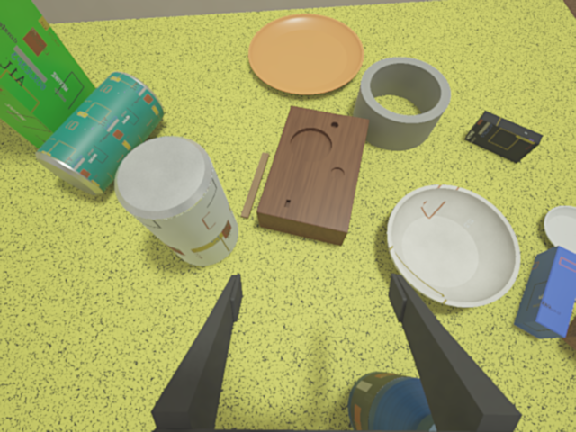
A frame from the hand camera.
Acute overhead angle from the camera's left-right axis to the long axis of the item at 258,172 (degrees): 76°
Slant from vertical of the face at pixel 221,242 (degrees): 0°
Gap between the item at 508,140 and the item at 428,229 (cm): 9 cm
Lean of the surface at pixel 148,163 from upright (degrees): 90°
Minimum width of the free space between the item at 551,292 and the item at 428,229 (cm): 3 cm
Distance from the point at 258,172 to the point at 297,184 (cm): 6 cm
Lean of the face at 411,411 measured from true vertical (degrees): 31°
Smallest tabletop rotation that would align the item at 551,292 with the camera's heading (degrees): 34°
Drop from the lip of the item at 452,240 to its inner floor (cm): 3 cm
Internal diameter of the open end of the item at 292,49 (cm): 15 cm
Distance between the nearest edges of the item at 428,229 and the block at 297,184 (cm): 3 cm
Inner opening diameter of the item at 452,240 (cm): 11 cm
